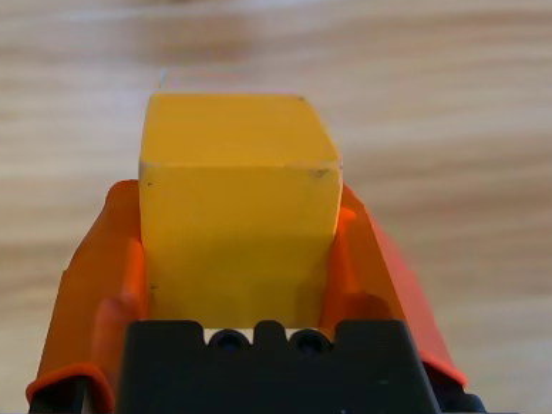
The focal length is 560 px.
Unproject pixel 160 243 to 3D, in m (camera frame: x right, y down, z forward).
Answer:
(-0.024, 0.008, 0.115)

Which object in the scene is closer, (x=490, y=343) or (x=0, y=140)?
(x=0, y=140)

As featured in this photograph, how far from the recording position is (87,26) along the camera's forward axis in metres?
0.185

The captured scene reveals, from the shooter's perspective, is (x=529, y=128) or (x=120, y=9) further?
(x=529, y=128)

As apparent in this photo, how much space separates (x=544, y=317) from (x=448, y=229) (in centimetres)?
8.3

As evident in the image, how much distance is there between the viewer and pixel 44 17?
7.12 inches

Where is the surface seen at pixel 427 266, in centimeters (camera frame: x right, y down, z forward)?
(6.9, 2.7, 27.1)

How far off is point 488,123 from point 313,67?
79 millimetres

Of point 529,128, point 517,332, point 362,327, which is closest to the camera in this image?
point 362,327

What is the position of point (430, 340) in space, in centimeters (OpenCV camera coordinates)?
(2.6, 2.2, 10.0)

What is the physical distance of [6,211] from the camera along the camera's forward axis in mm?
216

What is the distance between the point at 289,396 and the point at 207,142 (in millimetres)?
58

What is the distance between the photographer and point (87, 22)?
184mm

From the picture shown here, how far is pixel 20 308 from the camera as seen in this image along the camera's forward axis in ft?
0.795

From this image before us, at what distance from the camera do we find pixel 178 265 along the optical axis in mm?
118

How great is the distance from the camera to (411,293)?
109 mm

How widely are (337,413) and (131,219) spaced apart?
67 mm

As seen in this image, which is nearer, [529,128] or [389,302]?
[389,302]

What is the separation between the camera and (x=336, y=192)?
0.377 feet

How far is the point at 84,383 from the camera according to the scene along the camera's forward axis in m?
0.086

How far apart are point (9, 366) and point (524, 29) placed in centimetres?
26.7

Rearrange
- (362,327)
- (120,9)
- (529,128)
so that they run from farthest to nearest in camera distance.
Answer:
1. (529,128)
2. (120,9)
3. (362,327)

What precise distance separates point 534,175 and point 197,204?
191 millimetres
